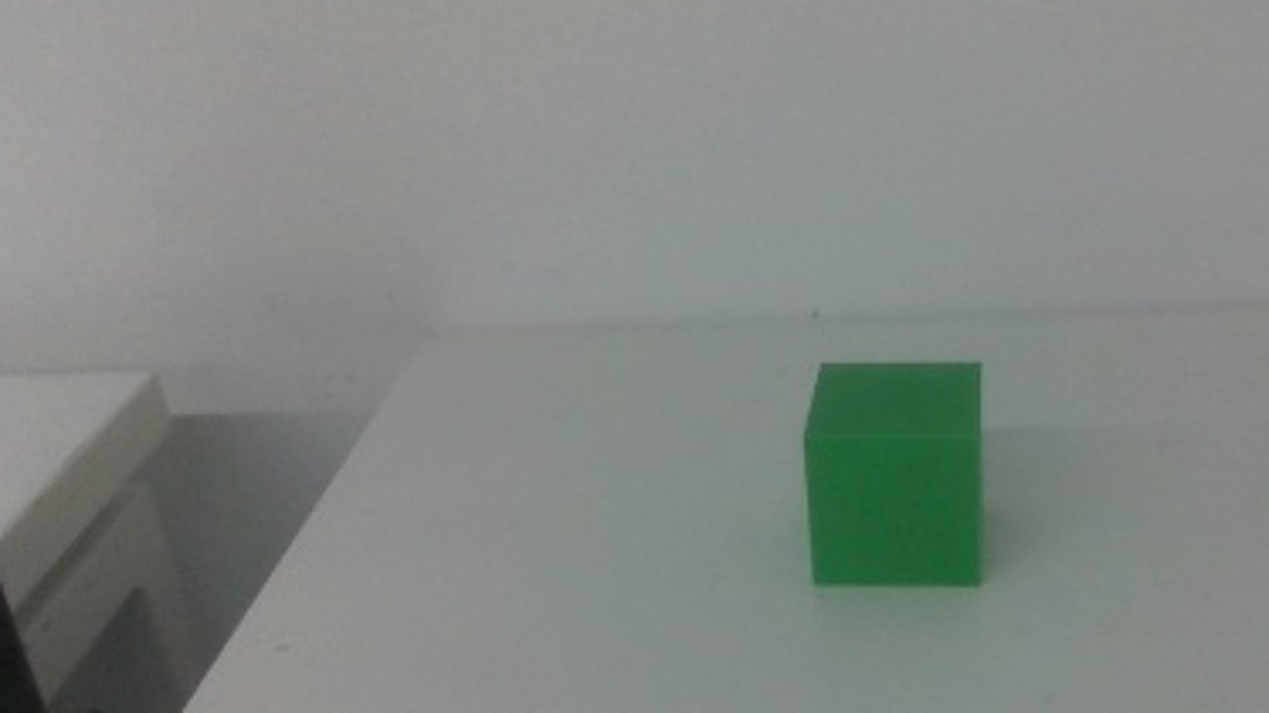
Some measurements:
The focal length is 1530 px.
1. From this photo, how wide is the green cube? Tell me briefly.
Looks like 2.0 inches.
